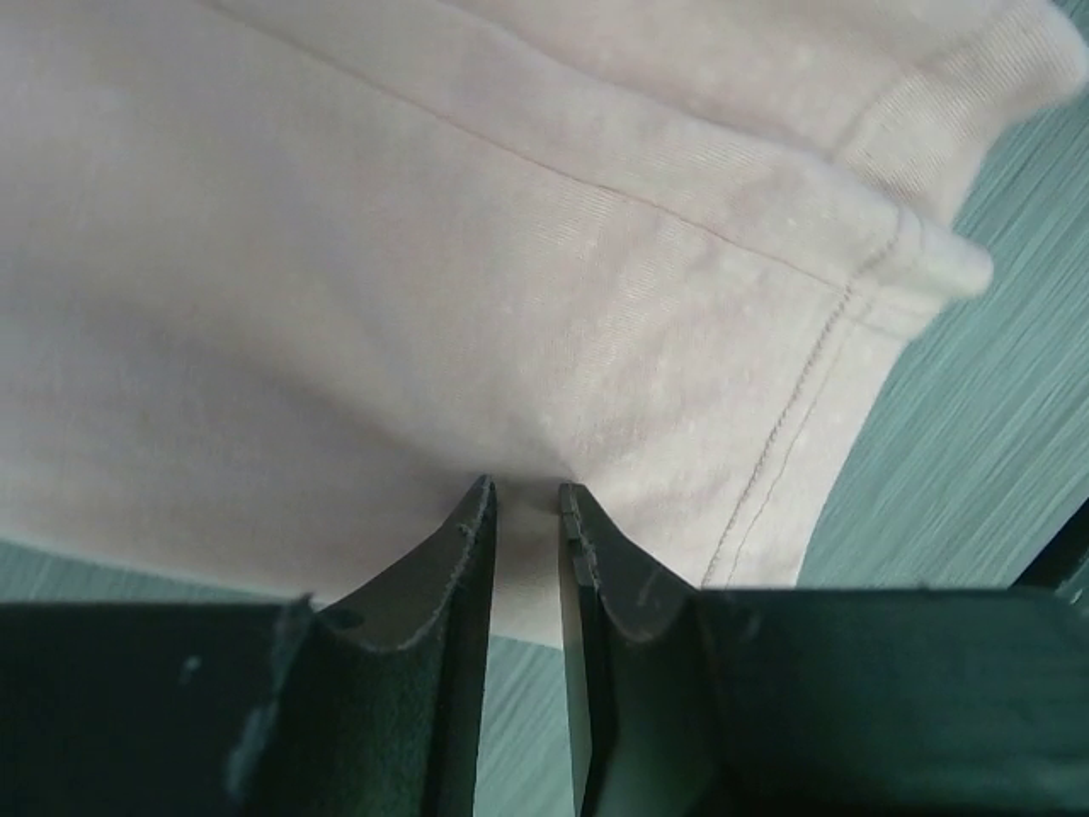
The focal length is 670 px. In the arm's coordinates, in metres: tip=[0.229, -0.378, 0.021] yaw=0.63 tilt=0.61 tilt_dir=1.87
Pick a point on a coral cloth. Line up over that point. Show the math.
Coral cloth: pixel (346, 259)
Spot straight below the gripper: (527, 487)
Error right in the picture ≈ -0.035 m
Error up in the picture ≈ 0.052 m
Picture right, in the arm's axes = (cos(yaw), sin(yaw)) = (cos(0.63), sin(0.63)) = (0.808, 0.589)
Picture up, in the arm's axes = (-sin(yaw), cos(yaw)) = (-0.589, 0.808)
Move = error right × picture right + error up × picture up = -0.035 × (0.808, 0.589) + 0.052 × (-0.589, 0.808) = (-0.059, 0.021) m
Target = tip + move = (0.229, -0.378) + (-0.059, 0.021) = (0.170, -0.357) m
Distance to move = √((-0.059)² + 0.021²) = 0.063 m
Already lined up (within 0.02 m)? 0.063 ≥ 0.02, so no
